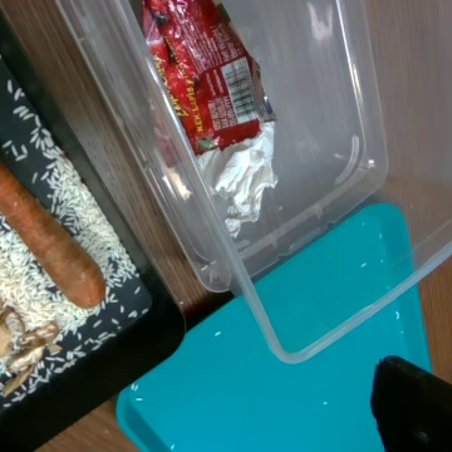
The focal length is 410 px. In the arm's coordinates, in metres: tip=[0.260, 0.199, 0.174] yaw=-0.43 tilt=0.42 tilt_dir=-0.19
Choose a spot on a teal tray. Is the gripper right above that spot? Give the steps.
Teal tray: at (224, 399)
Spot straight below the gripper: (62, 185)
Gap right in the image ~ 0.125 m
Gap up in the image ~ -0.215 m
Image right, in the arm's axes = (cos(yaw), sin(yaw)) = (cos(-0.43), sin(-0.43)) = (0.909, -0.417)
Image up, in the arm's axes = (-sin(yaw), cos(yaw)) = (0.417, 0.909)
Move = gap right * image right + gap up * image up = 0.125 * (0.909, -0.417) + (-0.215) * (0.417, 0.909) = (0.024, -0.248) m
Target = tip + move = (0.260, 0.199) + (0.024, -0.248) = (0.284, -0.049) m
Length of the move = sqrt(0.024**2 + (-0.248)**2) = 0.249 m
Lined up (within 0.02 m)? 0.249 >= 0.02, so no
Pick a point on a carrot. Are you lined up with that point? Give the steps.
Carrot: at (65, 259)
Spot straight below the gripper: (62, 185)
Gap right in the image ~ -0.005 m
Gap up in the image ~ -0.039 m
Image right, in the arm's axes = (cos(yaw), sin(yaw)) = (cos(-0.43), sin(-0.43)) = (0.909, -0.417)
Image up, in the arm's axes = (-sin(yaw), cos(yaw)) = (0.417, 0.909)
Move = gap right * image right + gap up * image up = -0.005 * (0.909, -0.417) + (-0.039) * (0.417, 0.909) = (-0.021, -0.033) m
Target = tip + move = (0.260, 0.199) + (-0.021, -0.033) = (0.239, 0.166) m
Length of the move = sqrt((-0.021)**2 + (-0.033)**2) = 0.039 m
Lined up (within 0.02 m)? 0.039 >= 0.02, so no
